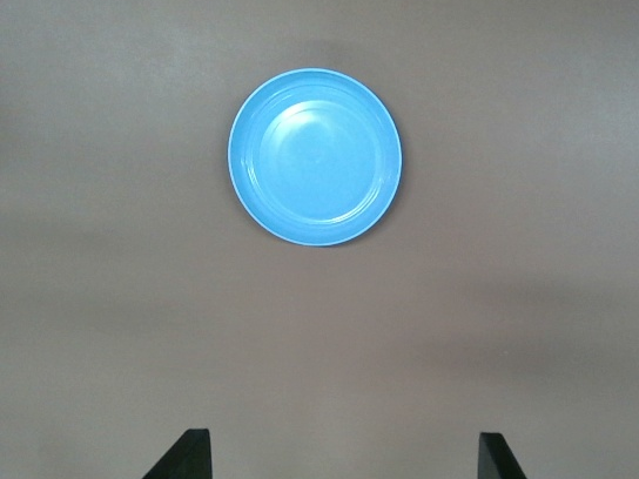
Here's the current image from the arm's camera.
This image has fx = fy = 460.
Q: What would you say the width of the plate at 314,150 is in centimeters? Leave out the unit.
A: 20.0
